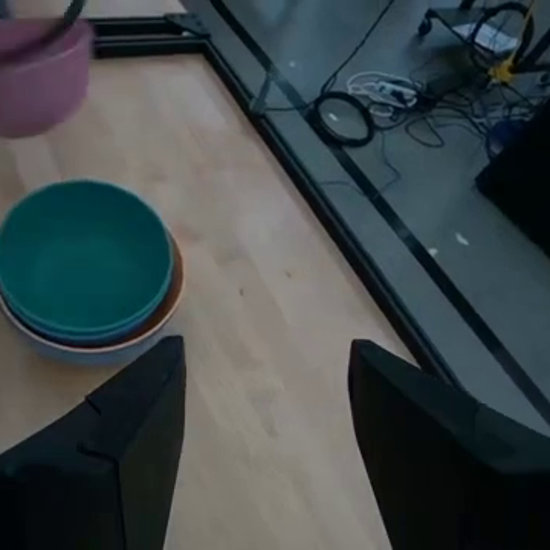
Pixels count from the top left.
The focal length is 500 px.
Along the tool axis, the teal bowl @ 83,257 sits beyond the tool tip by fourteen inches.
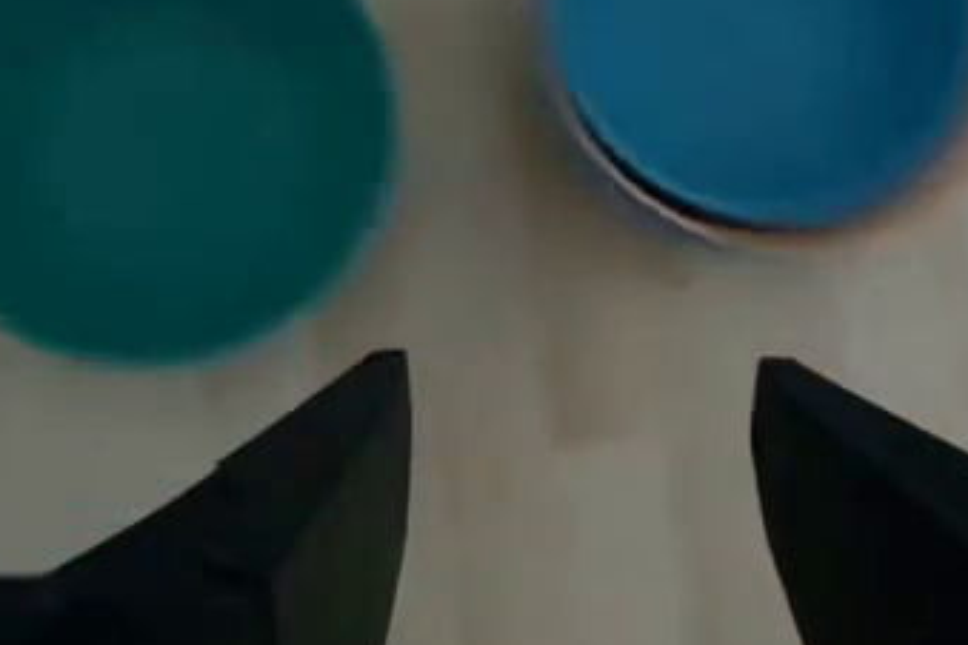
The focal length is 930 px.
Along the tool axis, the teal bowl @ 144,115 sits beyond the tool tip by nine inches.
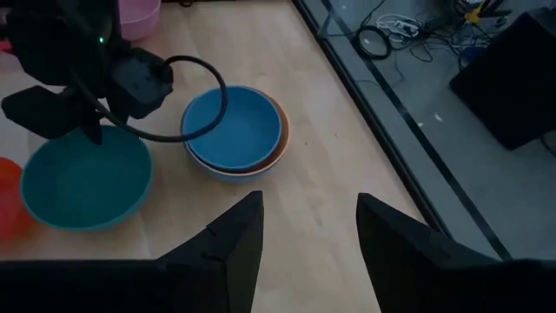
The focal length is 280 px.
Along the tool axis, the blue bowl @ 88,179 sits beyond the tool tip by eleven inches.
